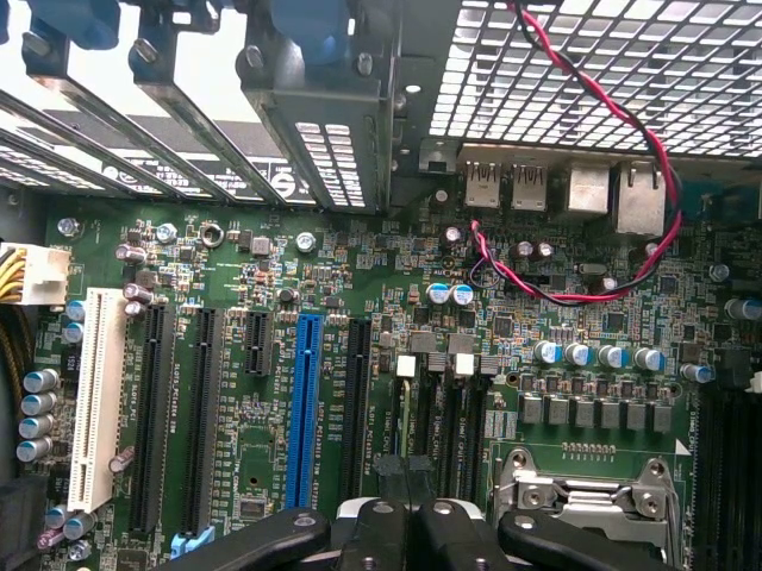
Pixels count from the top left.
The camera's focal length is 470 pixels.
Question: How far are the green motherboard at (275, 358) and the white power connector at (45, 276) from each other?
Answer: around 9 cm

